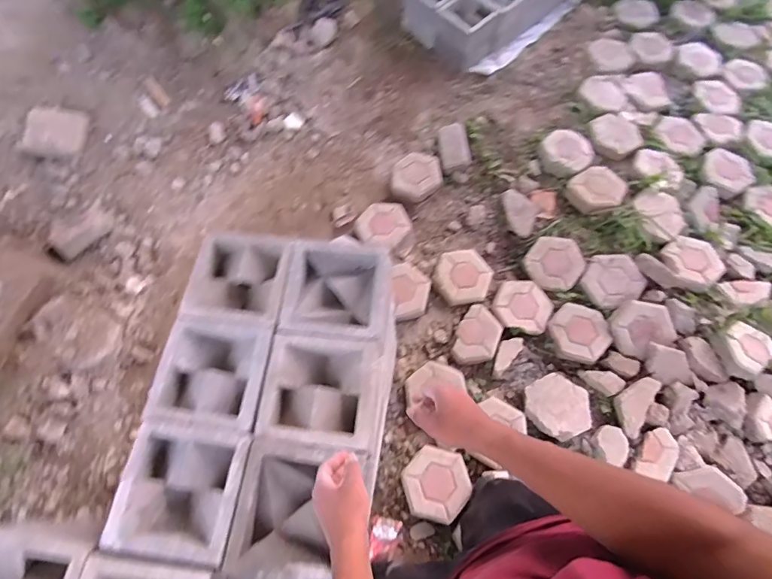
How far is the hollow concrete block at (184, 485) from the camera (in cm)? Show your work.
Edges: (191, 427), (158, 560)
Real size ≈ 23.6 cm
Apparent size = √((191 − 158)² + (560 − 427)²) = 137 px
Focal length ≈ 430 px
Depth = focal length × real size ÷ apparent size = 430 × 23.6 ÷ 137 = 74.1 cm
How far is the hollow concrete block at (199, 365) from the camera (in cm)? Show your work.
Edges: (157, 368), (261, 386)
Real size ≈ 20.5 cm
Apparent size = √((261 − 157)² + (386 − 368)²) = 106 px
Depth = focal length × real size ÷ apparent size = 430 × 20.5 ÷ 106 = 83.2 cm
